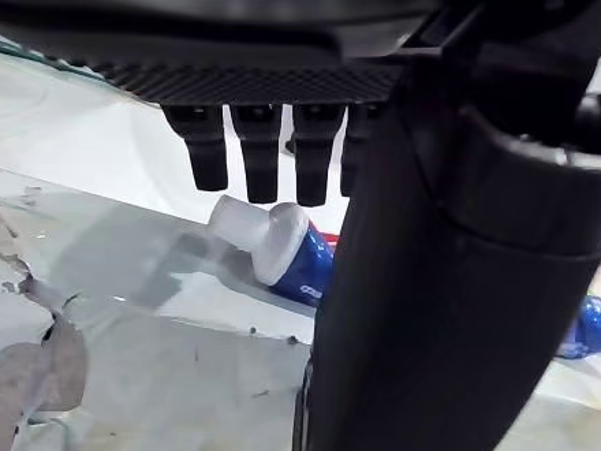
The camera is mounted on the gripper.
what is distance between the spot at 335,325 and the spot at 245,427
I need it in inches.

Approximately 3.3 in

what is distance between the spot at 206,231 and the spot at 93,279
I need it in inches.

Approximately 2.5 in

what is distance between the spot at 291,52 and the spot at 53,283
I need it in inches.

Approximately 3.9 in

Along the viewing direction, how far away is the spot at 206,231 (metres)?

Approximately 0.183 m

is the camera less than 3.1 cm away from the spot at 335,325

No

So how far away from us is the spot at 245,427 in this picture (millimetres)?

Approximately 131 mm

